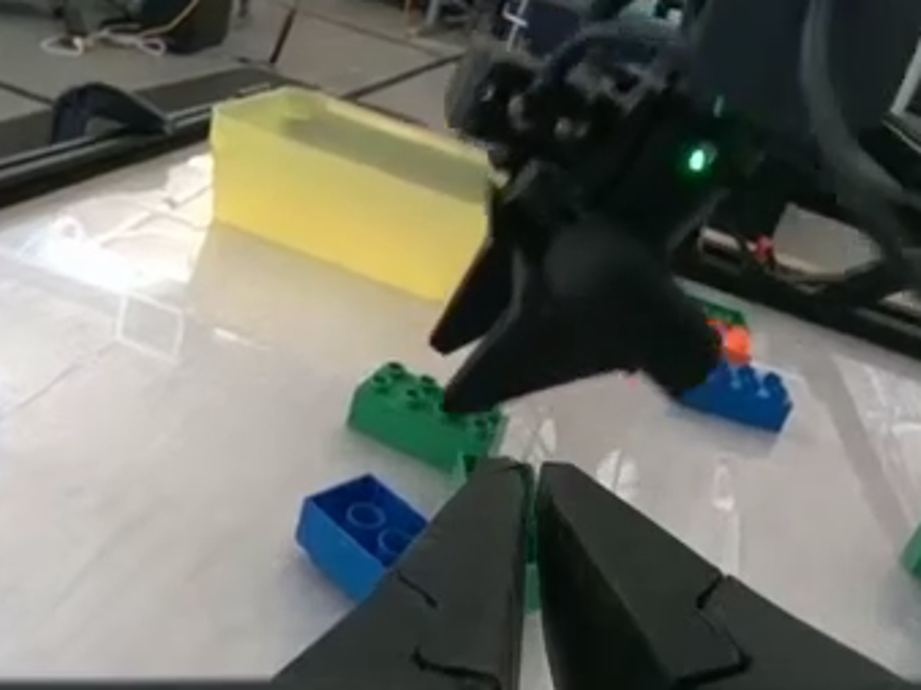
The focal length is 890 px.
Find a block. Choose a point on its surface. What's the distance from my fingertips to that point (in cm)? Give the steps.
Where the fingertips would meet: at (533, 497), depth ≈ 11.0 cm
Block: at (363, 525), depth ≈ 30.1 cm
Ahead = object depth - fingertip depth = 30.1 - 11.0 = 19.1 cm
Right of the fingertips ≈ -4.0 cm
Down from the fingertips ≈ 4.3 cm
Straight-line distance = √(ahead² + right² + down²) = √(19.1² + (-4.0)² + 4.3²) = 20.0 cm
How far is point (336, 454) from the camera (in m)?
0.38
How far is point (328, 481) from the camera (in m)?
0.36
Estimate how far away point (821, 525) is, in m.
0.43
